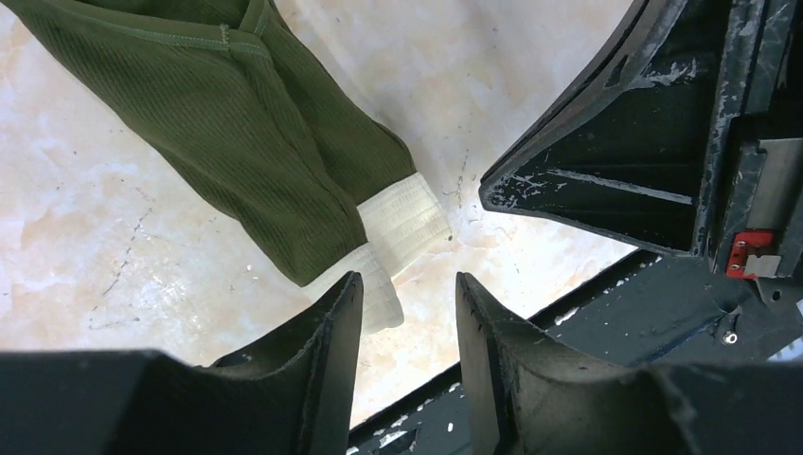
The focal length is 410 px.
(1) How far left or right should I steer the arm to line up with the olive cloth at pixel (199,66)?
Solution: 8 centimeters left
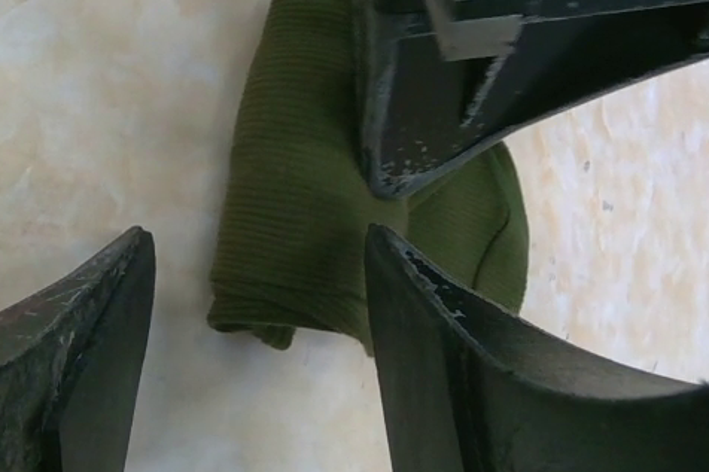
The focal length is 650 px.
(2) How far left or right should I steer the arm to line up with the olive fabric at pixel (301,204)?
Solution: 1 centimeter right
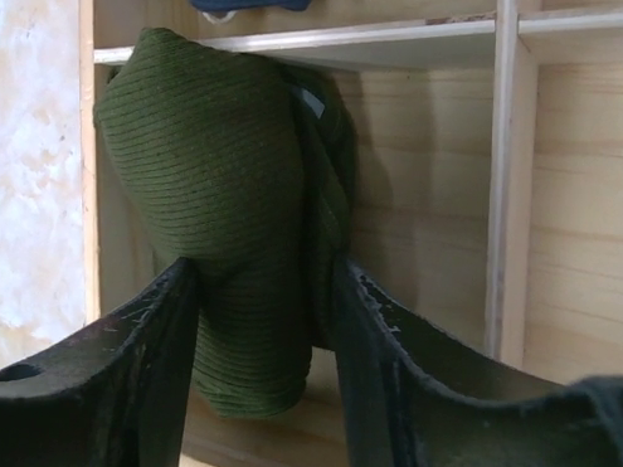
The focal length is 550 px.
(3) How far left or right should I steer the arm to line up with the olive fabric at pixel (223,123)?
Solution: 1 centimeter left
